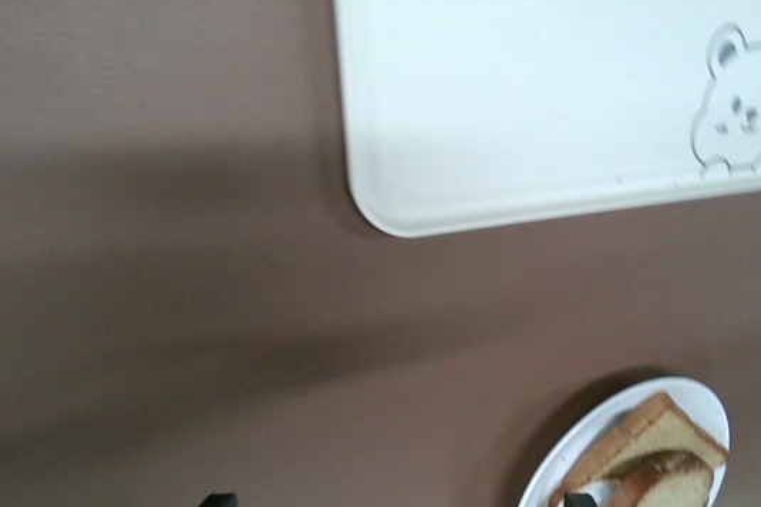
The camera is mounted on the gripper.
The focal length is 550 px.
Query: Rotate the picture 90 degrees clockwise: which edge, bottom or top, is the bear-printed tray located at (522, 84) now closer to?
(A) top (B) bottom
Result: B
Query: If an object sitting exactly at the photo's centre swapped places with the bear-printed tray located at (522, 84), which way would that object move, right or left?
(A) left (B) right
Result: B
